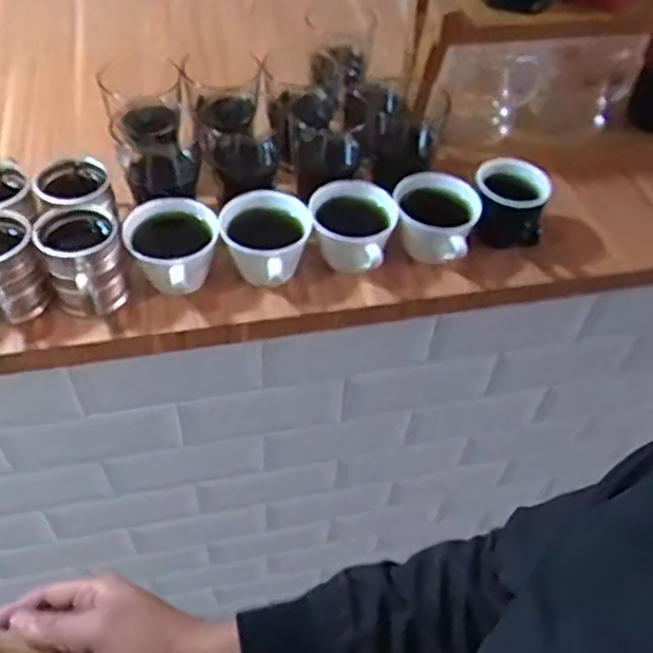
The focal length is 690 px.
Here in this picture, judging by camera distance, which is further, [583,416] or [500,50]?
[583,416]

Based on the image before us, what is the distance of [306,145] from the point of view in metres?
0.775

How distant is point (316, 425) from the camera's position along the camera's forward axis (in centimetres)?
92.3

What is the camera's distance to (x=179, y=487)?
0.948 metres

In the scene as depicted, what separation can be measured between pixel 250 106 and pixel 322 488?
571mm

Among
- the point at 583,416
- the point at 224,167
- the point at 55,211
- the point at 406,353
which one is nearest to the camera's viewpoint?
the point at 55,211

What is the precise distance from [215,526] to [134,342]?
1.610ft

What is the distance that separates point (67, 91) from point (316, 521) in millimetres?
758

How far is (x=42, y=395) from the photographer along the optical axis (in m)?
0.723

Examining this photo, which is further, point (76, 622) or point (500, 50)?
point (500, 50)

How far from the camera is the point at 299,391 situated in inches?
33.52

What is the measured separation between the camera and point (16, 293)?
67.1cm

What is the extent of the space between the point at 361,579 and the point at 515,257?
0.430 meters

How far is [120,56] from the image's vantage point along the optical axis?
1.029 meters

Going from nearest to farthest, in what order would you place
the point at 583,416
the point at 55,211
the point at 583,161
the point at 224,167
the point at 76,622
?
the point at 76,622
the point at 55,211
the point at 224,167
the point at 583,161
the point at 583,416

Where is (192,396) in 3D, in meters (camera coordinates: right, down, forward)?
(-0.155, 0.081, 0.803)

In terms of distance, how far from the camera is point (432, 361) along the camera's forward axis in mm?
854

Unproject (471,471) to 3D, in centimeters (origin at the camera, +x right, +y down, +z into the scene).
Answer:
(23.1, 23.1, 110.6)

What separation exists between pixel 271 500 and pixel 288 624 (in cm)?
60.1

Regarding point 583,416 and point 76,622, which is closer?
point 76,622

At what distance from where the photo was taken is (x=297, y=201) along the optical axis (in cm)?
72.5

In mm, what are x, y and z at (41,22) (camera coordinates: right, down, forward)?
(-432, -461, 1054)

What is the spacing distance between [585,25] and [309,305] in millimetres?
436
